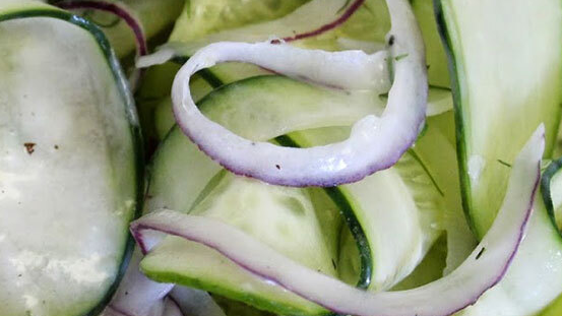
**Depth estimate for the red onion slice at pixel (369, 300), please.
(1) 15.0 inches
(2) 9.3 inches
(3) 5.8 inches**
(2) 9.3 inches

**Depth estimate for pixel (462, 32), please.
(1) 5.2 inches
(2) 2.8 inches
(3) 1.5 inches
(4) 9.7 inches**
(4) 9.7 inches

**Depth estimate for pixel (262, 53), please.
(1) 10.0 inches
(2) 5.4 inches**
(1) 10.0 inches

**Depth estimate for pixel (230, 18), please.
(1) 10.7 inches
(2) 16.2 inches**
(1) 10.7 inches

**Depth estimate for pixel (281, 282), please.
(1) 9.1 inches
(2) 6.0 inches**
(1) 9.1 inches

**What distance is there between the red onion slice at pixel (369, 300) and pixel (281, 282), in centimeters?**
1.4 centimeters.

